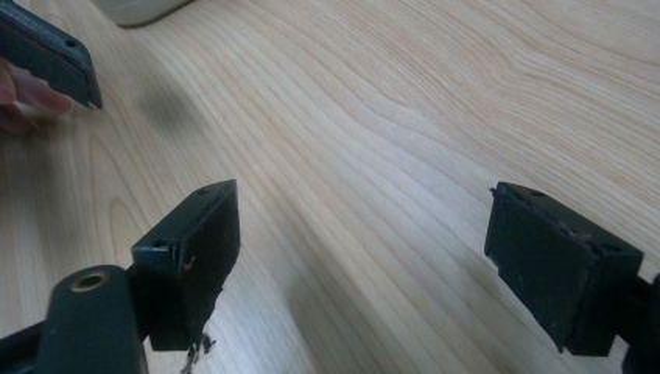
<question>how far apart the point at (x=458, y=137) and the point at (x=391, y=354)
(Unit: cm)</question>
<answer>8.5 centimeters</answer>
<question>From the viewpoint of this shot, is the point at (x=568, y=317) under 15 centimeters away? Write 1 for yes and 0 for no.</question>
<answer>1</answer>
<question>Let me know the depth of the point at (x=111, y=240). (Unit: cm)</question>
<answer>14.2 centimeters</answer>
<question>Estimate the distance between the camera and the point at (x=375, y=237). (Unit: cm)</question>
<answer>12.2 centimeters</answer>
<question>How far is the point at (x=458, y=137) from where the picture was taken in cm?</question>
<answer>13.7 centimeters</answer>
